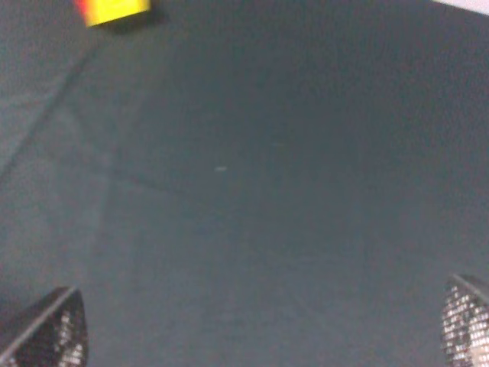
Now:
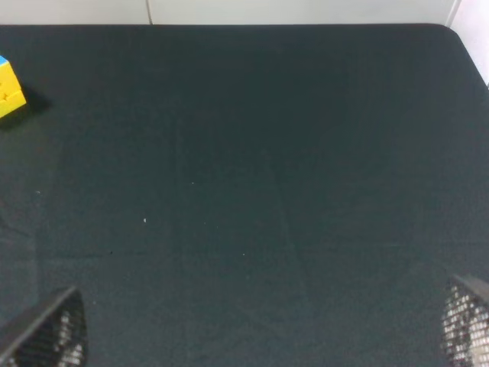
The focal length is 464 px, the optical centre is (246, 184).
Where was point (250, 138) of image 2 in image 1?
[349, 113]
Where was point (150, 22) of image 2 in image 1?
out of view
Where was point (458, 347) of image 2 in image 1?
on the gripper
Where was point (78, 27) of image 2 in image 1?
out of view
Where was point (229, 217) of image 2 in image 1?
[305, 190]
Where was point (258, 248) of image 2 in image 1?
[326, 232]
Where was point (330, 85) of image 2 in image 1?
[451, 77]
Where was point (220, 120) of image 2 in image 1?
[322, 84]
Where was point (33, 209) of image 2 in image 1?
[117, 125]
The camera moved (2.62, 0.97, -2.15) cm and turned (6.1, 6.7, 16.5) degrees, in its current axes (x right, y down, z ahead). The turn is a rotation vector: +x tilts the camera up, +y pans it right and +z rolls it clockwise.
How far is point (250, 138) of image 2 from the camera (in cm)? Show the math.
Match in image 1: (349, 113)
Lens distortion: small
With the camera's turn undone = (349, 113) rotated by (-6.1, -6.7, -16.5) degrees = (276, 145)
Disparity in x = 276 - 250 = 26 px
Pixels from centre = 276 - 246 = 30 px
Depth = (focal length × move right - pixels from centre × move ahead) / disparity = (464 × 2.62 - 30 × (-2.15)) / 26 = (1215.68 - (-64.5)) / 26 = 1280.18 / 26 = 49.2 cm
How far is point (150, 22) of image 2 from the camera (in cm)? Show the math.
Match in image 1: out of view, so can't triangulate
Estimated depth ≈ 62.4 cm
